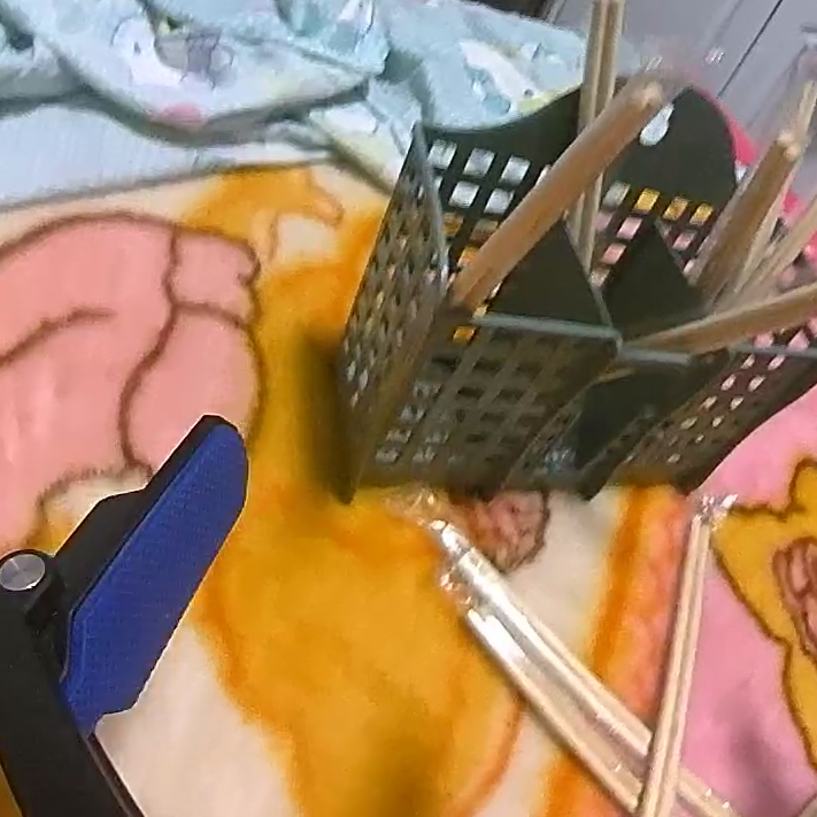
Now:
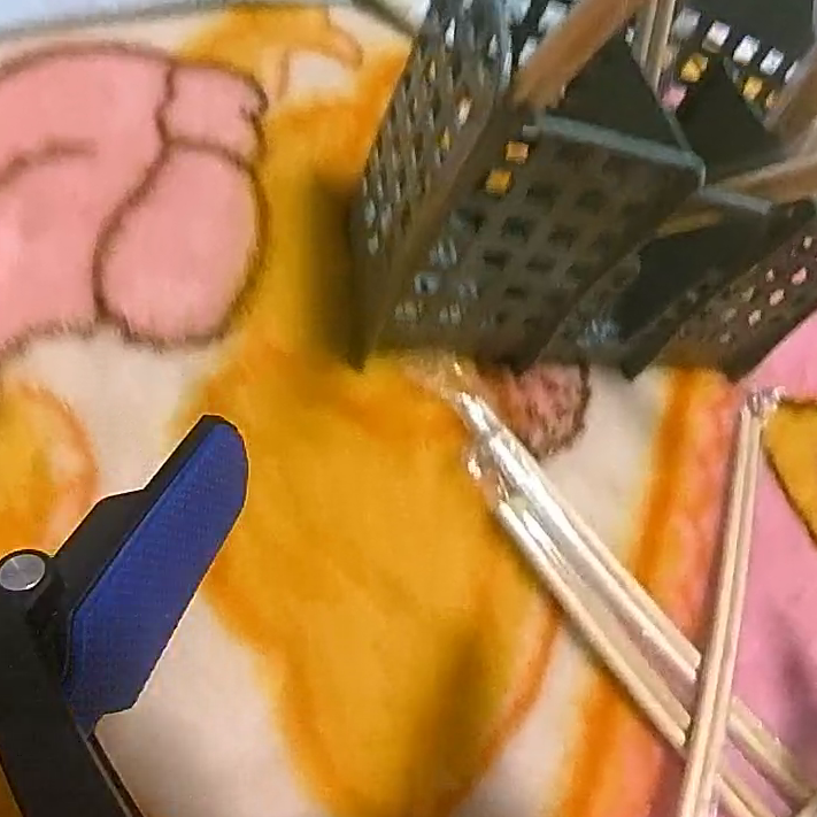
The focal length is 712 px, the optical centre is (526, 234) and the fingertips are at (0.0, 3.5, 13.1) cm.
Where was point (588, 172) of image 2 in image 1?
[524, 348]
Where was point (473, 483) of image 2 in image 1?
[445, 596]
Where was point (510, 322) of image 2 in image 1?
[475, 460]
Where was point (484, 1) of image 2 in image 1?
[428, 216]
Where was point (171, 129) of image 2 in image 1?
[177, 294]
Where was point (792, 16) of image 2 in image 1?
[717, 168]
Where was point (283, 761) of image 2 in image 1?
out of view
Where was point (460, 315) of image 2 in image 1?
[431, 455]
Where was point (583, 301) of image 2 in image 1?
[534, 442]
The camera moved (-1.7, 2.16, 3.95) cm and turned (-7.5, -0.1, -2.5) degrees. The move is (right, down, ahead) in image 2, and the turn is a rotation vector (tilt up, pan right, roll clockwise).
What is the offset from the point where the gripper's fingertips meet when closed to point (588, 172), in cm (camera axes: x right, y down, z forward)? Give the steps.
In image 1: (524, 348)
Lens distortion: small
Without the rotation = (524, 348) rotated by (7.5, 0.1, 2.5) degrees = (522, 254)
Shift in y = 254 - 172 = 82 px
Pixels from centre = 254 - 234 = 20 px
Depth = (focal length * move down - pixels from centre * move ahead) / shift = (712 * 2.16 - 20 * 3.95) / 82 = (1537.92 - 79) / 82 = 1458.92 / 82 = 17.8 cm
Right of the camera = (x - centre x) * depth / focal length = (588 - 526) * 17.8 / 712 = 1.6 cm
Down from the camera = (y - centre y) * depth / focal length = (172 - 234) * 17.8 / 712 = -1.6 cm
From the fingertips = (right, down, depth) - fingertips = (1.6, -1.6, 17.8) - (0.0, 3.5, 13.1) = (1.6, -5.1, 4.7) cm
Is that point where the fingertips would close? no
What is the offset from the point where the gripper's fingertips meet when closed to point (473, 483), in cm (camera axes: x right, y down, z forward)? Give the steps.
In image 1: (445, 596)
Lens distortion: too large to triangulate
Depth: about 20.9 cm
Right of the camera: about -1.6 cm
Down from the camera: about 7.7 cm
From the fingertips = (right, down, depth) - fingertips = (-1.6, 7.7, 20.9) - (0.0, 3.5, 13.1) = (-1.6, 4.2, 7.8) cm
Is that point where the fingertips would close? no
